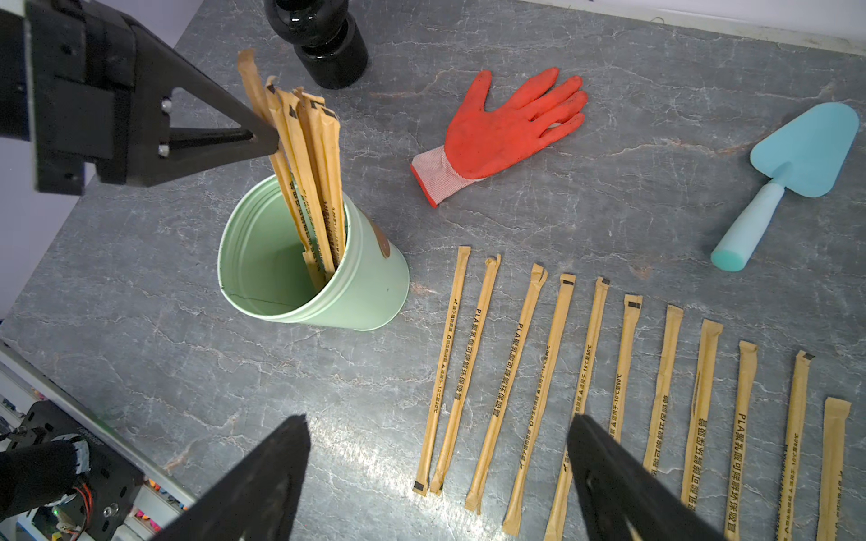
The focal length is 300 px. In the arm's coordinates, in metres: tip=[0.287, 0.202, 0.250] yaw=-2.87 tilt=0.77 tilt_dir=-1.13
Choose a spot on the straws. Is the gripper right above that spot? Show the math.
Straws: at (309, 141)
Spot straight below the gripper: (472, 383)
Gap right in the picture ≈ -0.079 m
Gap up in the picture ≈ 0.133 m
Picture right, in the arm's axes = (cos(yaw), sin(yaw)) = (cos(-2.87), sin(-2.87)) = (-0.963, -0.268)
Picture up, in the arm's axes = (-sin(yaw), cos(yaw)) = (0.268, -0.963)
Move = gap right × picture right + gap up × picture up = -0.079 × (-0.963, -0.268) + 0.133 × (0.268, -0.963) = (0.112, -0.107) m
Target = tip + move = (0.287, 0.202) + (0.112, -0.107) = (0.399, 0.095) m
Distance to move = √(0.112² + (-0.107)²) = 0.155 m
Lined up (within 0.02 m)? 0.155 ≥ 0.02, so no
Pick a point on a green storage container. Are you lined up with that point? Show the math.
Green storage container: at (366, 291)
Spot straight below the gripper: (472, 383)
Gap right in the picture ≈ -0.078 m
Gap up in the picture ≈ 0.071 m
Picture right, in the arm's axes = (cos(yaw), sin(yaw)) = (cos(-2.87), sin(-2.87)) = (-0.963, -0.268)
Picture up, in the arm's axes = (-sin(yaw), cos(yaw)) = (0.268, -0.963)
Move = gap right × picture right + gap up × picture up = -0.078 × (-0.963, -0.268) + 0.071 × (0.268, -0.963) = (0.094, -0.047) m
Target = tip + move = (0.287, 0.202) + (0.094, -0.047) = (0.381, 0.155) m
Distance to move = √(0.094² + (-0.047)²) = 0.105 m
Lined up (within 0.02 m)? 0.105 ≥ 0.02, so no
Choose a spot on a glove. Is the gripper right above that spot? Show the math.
Glove: at (505, 121)
Spot straight below the gripper: (472, 383)
Gap right in the picture ≈ 0.050 m
Gap up in the picture ≈ 0.283 m
Picture right, in the arm's axes = (cos(yaw), sin(yaw)) = (cos(-2.87), sin(-2.87)) = (-0.963, -0.268)
Picture up, in the arm's axes = (-sin(yaw), cos(yaw)) = (0.268, -0.963)
Move = gap right × picture right + gap up × picture up = 0.050 × (-0.963, -0.268) + 0.283 × (0.268, -0.963) = (0.028, -0.286) m
Target = tip + move = (0.287, 0.202) + (0.028, -0.286) = (0.315, -0.084) m
Distance to move = √(0.028² + (-0.286)²) = 0.287 m
Lined up (within 0.02 m)? 0.287 ≥ 0.02, so no
